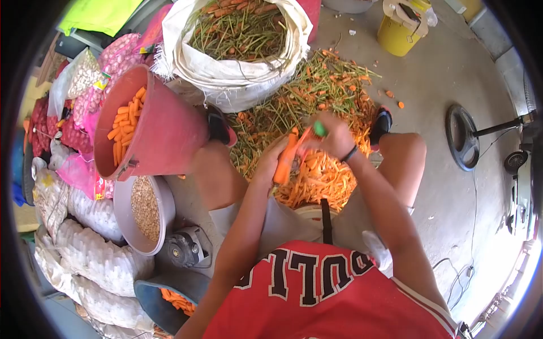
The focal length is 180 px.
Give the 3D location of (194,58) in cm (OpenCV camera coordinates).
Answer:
(-24.3, -33.6, 37.7)

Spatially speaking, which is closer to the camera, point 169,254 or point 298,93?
point 298,93

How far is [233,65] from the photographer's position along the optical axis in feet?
1.259

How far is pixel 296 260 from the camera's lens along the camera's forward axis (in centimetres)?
31.9

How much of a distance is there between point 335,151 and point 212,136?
24.91 inches

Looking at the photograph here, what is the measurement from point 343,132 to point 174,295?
1.320 m

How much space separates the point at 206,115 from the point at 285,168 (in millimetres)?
744

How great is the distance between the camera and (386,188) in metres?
0.312

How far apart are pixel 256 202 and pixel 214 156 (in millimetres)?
169

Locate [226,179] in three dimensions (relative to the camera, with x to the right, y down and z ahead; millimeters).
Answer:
(-132, 12, 426)

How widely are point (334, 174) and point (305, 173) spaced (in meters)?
0.138

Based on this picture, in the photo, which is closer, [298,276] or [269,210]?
[298,276]

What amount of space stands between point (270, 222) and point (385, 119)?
0.784m

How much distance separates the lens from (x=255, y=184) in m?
0.398

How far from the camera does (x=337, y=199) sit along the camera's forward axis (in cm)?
79.5

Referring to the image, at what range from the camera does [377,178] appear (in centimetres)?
32.7

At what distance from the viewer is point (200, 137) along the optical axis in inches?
29.34

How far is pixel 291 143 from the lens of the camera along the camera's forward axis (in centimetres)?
39.7

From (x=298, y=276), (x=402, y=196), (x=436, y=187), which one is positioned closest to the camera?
(x=298, y=276)

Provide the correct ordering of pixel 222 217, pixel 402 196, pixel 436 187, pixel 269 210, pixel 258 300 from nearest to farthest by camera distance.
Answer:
pixel 258 300
pixel 402 196
pixel 222 217
pixel 269 210
pixel 436 187

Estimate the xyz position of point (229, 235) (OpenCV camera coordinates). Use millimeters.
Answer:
(-110, 137, 362)

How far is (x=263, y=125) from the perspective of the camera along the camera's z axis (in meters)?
0.729

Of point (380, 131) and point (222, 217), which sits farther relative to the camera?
point (380, 131)
